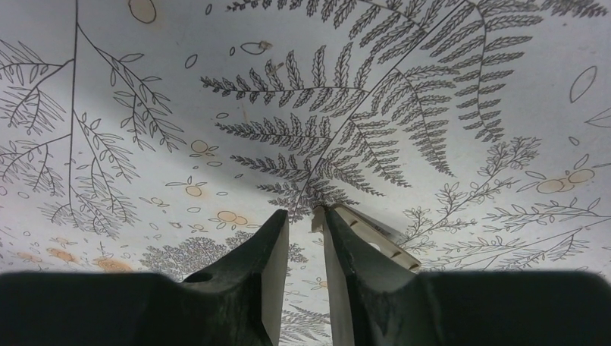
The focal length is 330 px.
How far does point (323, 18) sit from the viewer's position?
92 millimetres

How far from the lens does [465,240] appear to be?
0.168m

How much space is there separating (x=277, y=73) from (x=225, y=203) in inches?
3.32

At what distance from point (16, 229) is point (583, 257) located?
1.139ft

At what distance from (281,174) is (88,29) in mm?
85

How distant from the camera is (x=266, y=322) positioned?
3.23 inches

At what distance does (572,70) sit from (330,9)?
72mm

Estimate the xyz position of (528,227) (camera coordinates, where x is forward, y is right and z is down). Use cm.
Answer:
(15.4, 10.6, 2.6)

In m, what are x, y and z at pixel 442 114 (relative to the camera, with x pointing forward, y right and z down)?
(0.111, 0.047, -0.020)

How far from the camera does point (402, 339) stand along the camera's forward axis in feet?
0.135

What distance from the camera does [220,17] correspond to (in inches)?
3.74

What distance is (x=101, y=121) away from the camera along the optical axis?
5.24 inches

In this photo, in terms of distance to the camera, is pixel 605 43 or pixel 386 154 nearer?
pixel 605 43

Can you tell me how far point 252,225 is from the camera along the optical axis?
0.181 metres

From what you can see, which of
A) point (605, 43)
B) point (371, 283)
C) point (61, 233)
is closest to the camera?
point (371, 283)

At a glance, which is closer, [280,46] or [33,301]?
[33,301]

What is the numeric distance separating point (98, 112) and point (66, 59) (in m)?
0.023

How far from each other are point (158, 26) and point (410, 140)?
0.303 feet

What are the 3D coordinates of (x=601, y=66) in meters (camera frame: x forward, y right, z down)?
(0.092, 0.084, -0.030)

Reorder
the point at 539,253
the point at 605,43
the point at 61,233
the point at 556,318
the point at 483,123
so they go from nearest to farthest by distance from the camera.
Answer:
the point at 556,318 → the point at 605,43 → the point at 483,123 → the point at 539,253 → the point at 61,233

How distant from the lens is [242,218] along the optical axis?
6.96 inches

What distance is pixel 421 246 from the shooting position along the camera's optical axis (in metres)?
0.178
